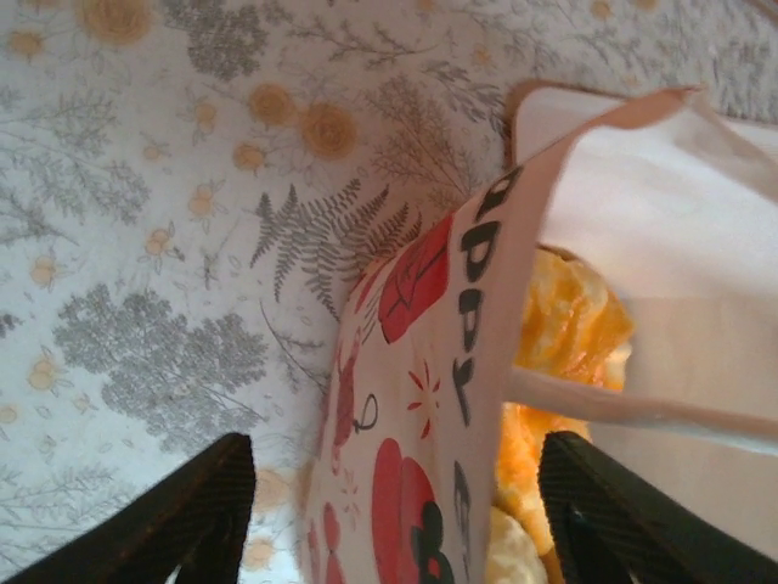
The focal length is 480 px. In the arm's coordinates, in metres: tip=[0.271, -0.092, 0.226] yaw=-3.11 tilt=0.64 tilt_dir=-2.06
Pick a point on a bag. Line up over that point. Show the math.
Bag: at (412, 365)
Going straight down, the gripper lands at: (278, 370)
Gap right in the image ≈ 0.019 m
Gap up in the image ≈ 0.014 m
Image right, in the arm's axes = (cos(yaw), sin(yaw)) = (cos(-3.11), sin(-3.11)) = (-1.000, -0.032)
Image up, in the arm's axes = (-sin(yaw), cos(yaw)) = (0.032, -1.000)
Move = gap right · image right + gap up · image up = 0.019 · (-1.000, -0.032) + 0.014 · (0.032, -1.000) = (-0.019, -0.015) m
Target = tip + move = (0.271, -0.092) + (-0.019, -0.015) = (0.252, -0.107) m
Distance to move = √((-0.019)² + (-0.015)²) = 0.024 m
Already lined up (within 0.02 m)? 0.024 ≥ 0.02, so no
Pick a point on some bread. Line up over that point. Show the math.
Bread: at (571, 316)
Going straight down, the gripper lands at: (278, 370)
Gap right in the image ≈ 0.066 m
Gap up in the image ≈ 0.028 m
Image right, in the arm's axes = (cos(yaw), sin(yaw)) = (cos(-3.11), sin(-3.11)) = (-1.000, -0.032)
Image up, in the arm's axes = (-sin(yaw), cos(yaw)) = (0.032, -1.000)
Move = gap right · image right + gap up · image up = 0.066 · (-1.000, -0.032) + 0.028 · (0.032, -1.000) = (-0.065, -0.030) m
Target = tip + move = (0.271, -0.092) + (-0.065, -0.030) = (0.206, -0.122) m
Distance to move = √((-0.065)² + (-0.030)²) = 0.072 m
Already lined up (within 0.02 m)? 0.072 ≥ 0.02, so no
